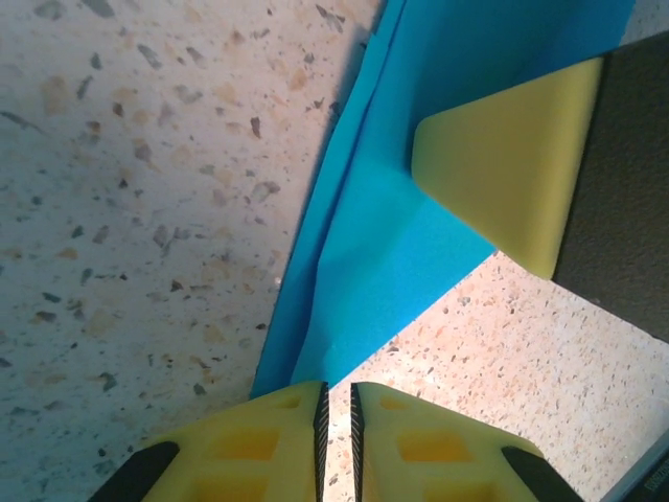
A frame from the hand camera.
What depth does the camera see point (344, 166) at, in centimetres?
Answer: Its depth is about 8.7 cm.
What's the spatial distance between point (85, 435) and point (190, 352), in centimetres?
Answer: Just about 2.2 cm.
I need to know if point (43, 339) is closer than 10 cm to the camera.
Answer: Yes.
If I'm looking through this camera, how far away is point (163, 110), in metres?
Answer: The depth is 0.066 m.
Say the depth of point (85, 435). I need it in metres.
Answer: Roughly 0.072 m.
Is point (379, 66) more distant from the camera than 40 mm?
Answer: Yes.
